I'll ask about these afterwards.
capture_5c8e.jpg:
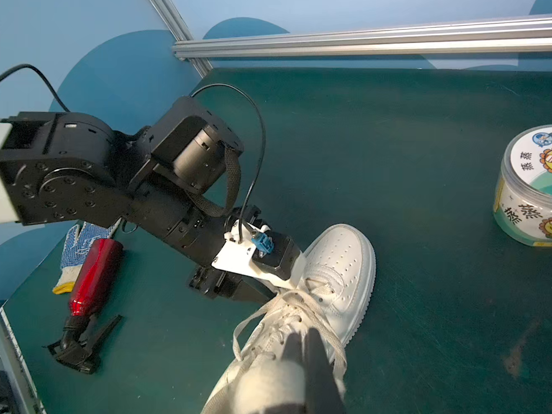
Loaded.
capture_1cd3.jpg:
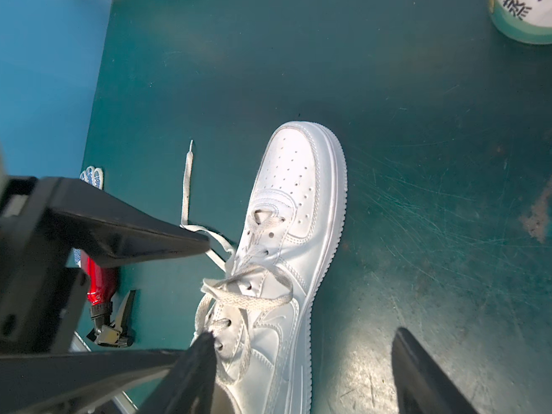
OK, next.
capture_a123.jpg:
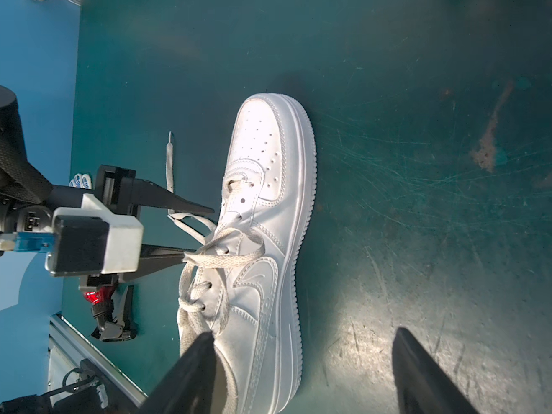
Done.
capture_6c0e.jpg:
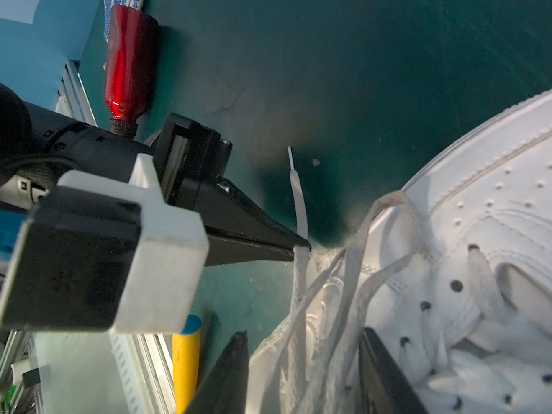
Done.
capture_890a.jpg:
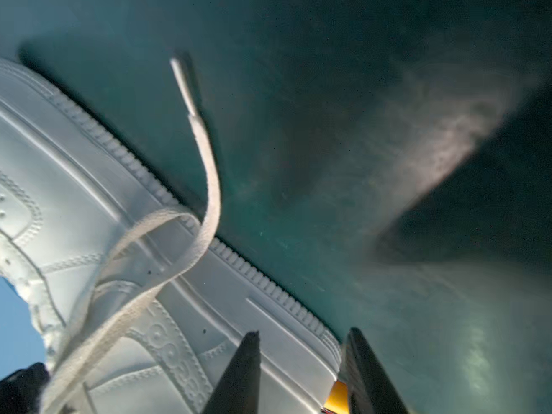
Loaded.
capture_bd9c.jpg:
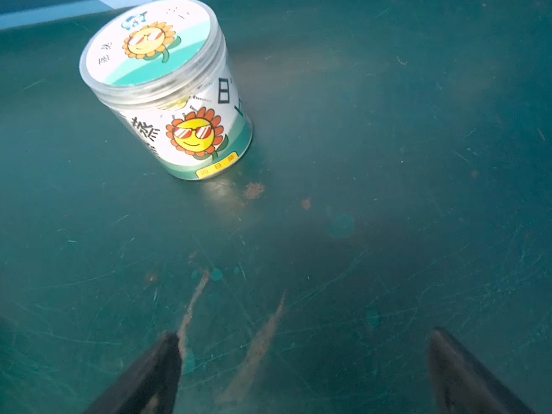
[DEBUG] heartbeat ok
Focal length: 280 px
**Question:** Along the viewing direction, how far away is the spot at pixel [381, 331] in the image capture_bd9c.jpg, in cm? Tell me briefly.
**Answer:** 15.7 centimeters from the camera.

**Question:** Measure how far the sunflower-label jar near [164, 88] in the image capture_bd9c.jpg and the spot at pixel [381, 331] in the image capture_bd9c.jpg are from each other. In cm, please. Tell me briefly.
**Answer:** Approximately 17.2 centimeters.

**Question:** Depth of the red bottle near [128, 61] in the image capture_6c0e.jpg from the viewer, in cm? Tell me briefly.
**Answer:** Roughly 32.6 centimeters.

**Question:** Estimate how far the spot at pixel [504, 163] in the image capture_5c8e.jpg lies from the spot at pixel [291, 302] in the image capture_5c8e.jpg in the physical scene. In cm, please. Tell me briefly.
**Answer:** 23.9 centimeters

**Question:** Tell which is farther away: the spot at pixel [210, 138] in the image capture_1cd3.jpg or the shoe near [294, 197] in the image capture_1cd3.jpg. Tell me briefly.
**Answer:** The spot at pixel [210, 138] in the image capture_1cd3.jpg, I'd say.

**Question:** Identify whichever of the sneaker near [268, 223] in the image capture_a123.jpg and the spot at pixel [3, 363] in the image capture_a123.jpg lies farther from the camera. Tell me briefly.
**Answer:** The farther one is the spot at pixel [3, 363] in the image capture_a123.jpg.

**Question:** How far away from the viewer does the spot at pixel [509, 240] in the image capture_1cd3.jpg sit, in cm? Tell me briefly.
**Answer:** Approximately 17.9 centimeters.

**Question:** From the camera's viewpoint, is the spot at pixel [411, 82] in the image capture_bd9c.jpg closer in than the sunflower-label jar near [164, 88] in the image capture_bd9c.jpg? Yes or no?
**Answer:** no

